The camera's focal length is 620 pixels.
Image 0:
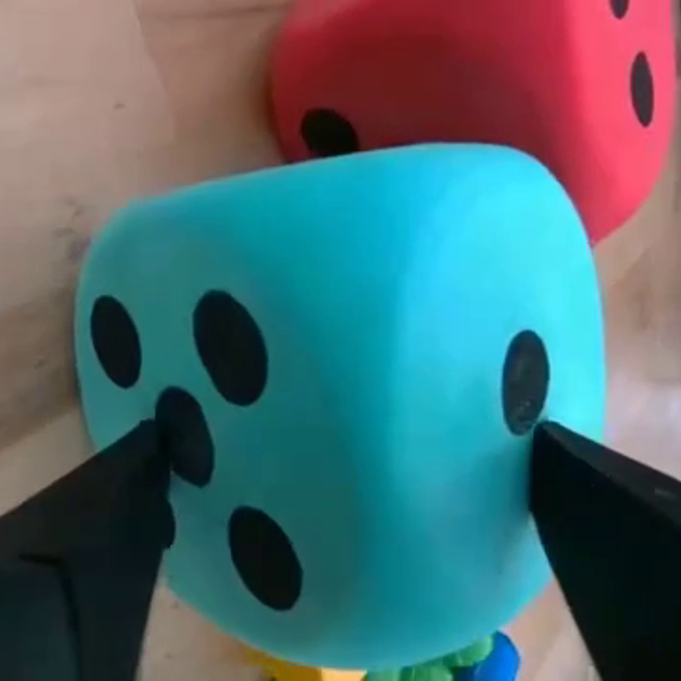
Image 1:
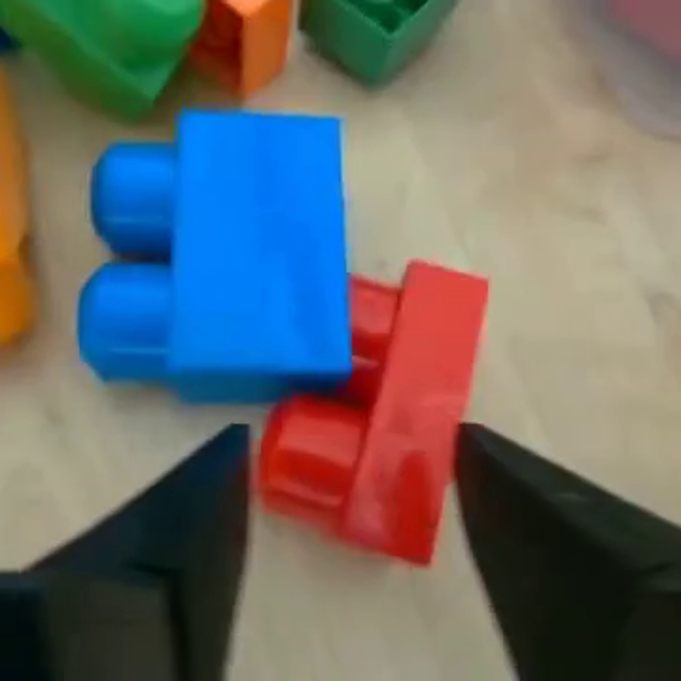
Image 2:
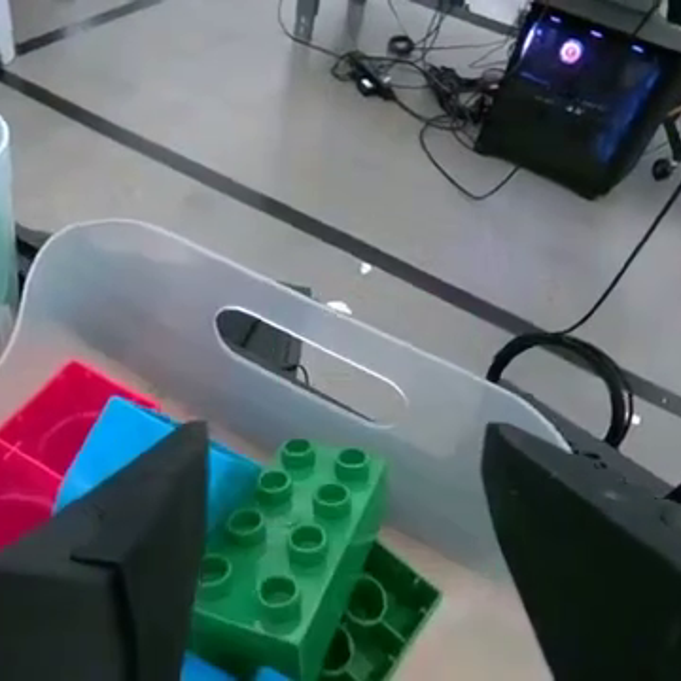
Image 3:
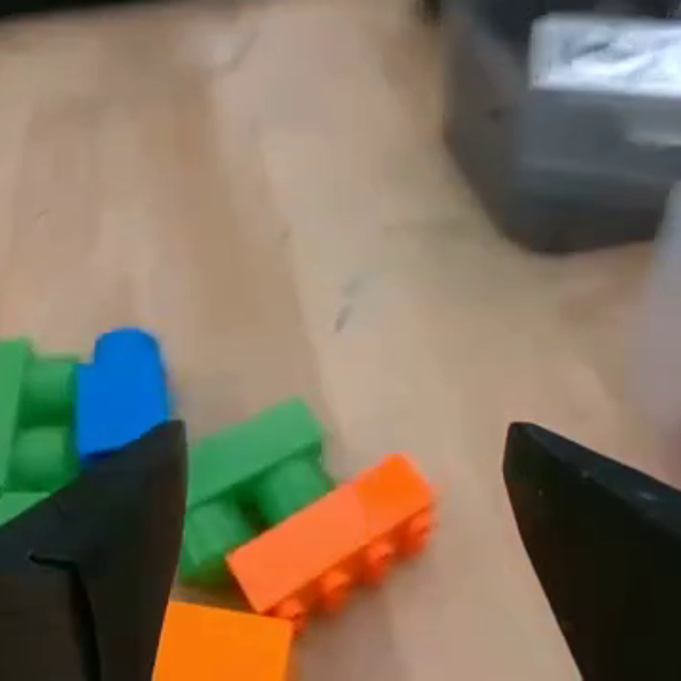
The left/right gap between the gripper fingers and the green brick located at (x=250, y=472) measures 1.0 in left.
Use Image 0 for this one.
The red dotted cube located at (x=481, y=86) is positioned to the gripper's right.
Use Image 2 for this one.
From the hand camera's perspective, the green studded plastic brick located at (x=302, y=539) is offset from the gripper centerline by 1.4 in down.
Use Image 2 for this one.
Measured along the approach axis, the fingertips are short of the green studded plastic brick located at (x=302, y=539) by 0.8 in.
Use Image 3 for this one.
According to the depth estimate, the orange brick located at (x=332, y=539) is 7.0 in from the camera.
